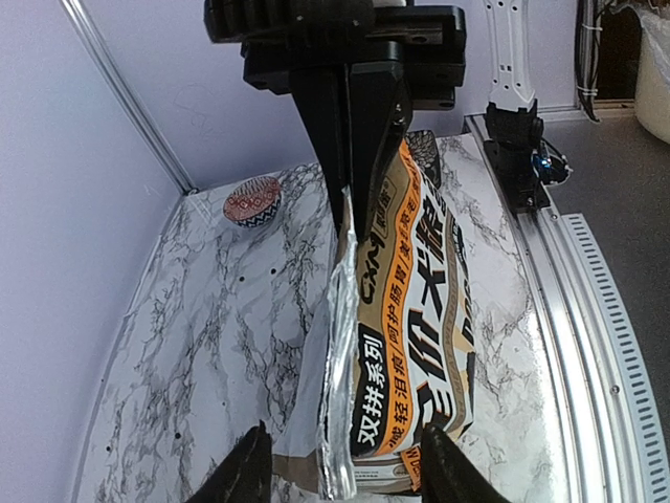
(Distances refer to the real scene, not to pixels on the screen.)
[INFO] point (x=260, y=181) distance from point (x=206, y=419): 18 in
[INFO] distance camera to point (x=592, y=300): 15 in
[INFO] d(point (x=221, y=344), point (x=343, y=90)): 18 in
[INFO] farther from camera (point (x=221, y=344) vs point (x=206, y=419)): point (x=221, y=344)
